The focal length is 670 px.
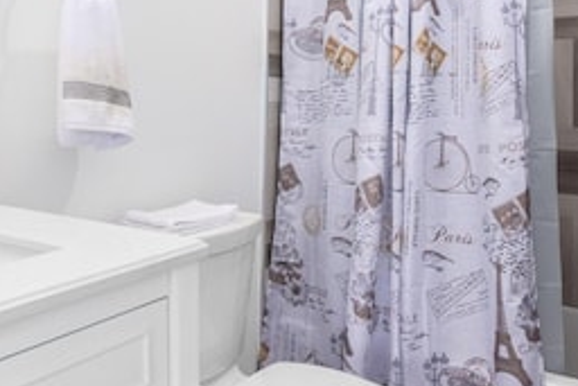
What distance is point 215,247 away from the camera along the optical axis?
1.52 meters

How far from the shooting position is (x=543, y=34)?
1721 millimetres

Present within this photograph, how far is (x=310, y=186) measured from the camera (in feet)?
7.03

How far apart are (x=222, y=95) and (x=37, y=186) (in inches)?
27.4

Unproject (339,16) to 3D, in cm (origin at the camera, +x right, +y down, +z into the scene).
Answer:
(15, -53, 199)

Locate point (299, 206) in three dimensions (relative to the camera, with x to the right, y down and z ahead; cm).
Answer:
(2, 3, 214)

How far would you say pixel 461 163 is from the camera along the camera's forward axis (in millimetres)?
1802

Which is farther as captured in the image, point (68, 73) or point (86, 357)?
point (68, 73)

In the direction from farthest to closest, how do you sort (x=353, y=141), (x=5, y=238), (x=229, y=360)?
(x=353, y=141), (x=229, y=360), (x=5, y=238)

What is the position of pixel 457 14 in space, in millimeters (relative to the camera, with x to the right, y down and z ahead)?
(437, -476, 1780)

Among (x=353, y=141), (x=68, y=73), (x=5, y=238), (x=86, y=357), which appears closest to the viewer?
(x=86, y=357)

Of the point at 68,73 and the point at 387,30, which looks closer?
the point at 68,73

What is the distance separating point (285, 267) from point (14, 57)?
3.75 feet

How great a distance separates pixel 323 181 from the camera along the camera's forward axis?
6.90 feet

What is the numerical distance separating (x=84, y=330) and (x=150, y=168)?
868 millimetres

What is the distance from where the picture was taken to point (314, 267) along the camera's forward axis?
216cm

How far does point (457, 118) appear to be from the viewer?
1.79 metres

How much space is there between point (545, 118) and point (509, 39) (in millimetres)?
236

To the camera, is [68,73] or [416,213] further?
[416,213]

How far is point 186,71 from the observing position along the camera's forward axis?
70.5 inches

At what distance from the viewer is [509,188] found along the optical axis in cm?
172

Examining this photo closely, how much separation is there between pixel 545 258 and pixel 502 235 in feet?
0.64

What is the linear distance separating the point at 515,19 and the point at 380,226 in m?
0.65
